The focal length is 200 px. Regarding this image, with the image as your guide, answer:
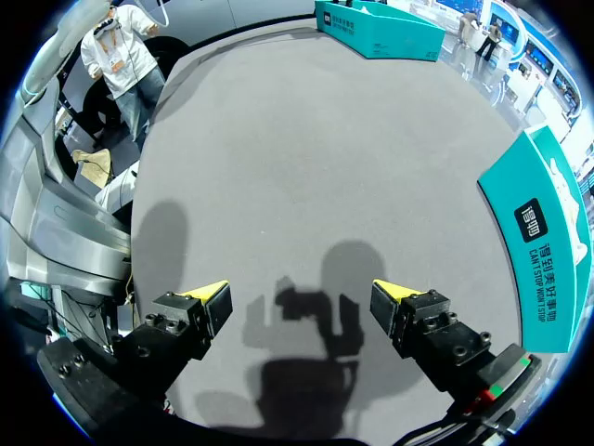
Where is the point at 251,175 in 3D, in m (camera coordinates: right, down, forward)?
(-0.073, -0.056, 0.274)

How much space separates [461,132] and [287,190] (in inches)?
14.52

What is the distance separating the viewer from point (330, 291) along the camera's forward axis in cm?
20.8

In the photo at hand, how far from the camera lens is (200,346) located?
69mm

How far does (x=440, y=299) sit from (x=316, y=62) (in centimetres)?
52.9

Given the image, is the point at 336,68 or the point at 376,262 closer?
the point at 376,262

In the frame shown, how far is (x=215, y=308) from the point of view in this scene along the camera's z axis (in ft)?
0.292

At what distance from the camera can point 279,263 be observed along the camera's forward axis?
225 mm

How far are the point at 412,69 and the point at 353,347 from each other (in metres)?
0.628

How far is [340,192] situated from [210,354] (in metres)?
0.276

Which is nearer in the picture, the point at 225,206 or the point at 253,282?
the point at 253,282

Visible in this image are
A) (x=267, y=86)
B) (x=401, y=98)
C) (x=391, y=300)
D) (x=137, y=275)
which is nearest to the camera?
(x=391, y=300)

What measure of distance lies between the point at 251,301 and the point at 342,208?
159 millimetres

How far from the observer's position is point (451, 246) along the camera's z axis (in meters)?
0.206

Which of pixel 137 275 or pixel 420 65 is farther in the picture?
pixel 420 65

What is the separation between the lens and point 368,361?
17.0 centimetres

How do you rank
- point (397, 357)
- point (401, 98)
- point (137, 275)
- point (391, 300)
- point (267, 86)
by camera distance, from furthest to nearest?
point (267, 86) > point (401, 98) > point (137, 275) > point (397, 357) > point (391, 300)

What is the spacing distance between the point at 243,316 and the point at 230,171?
0.205 metres

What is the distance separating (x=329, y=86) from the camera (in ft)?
1.113

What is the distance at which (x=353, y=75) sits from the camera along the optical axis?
352mm

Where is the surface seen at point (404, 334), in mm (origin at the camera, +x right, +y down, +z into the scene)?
(47, 55, 69)

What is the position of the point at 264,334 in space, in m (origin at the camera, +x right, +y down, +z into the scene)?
(-0.043, 0.139, 0.195)

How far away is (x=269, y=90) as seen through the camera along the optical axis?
0.352m
